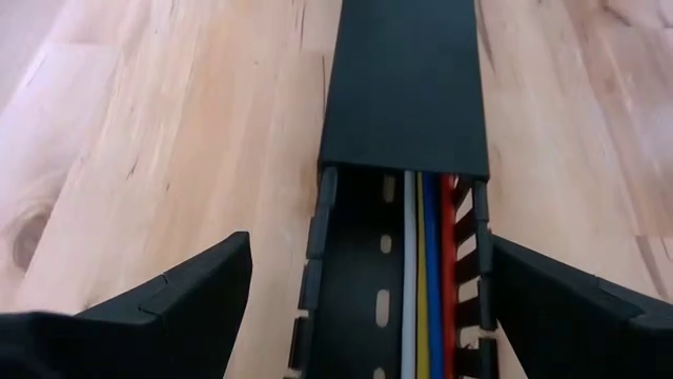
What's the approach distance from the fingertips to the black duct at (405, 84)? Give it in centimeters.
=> 2.2
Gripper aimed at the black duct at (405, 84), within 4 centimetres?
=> No.
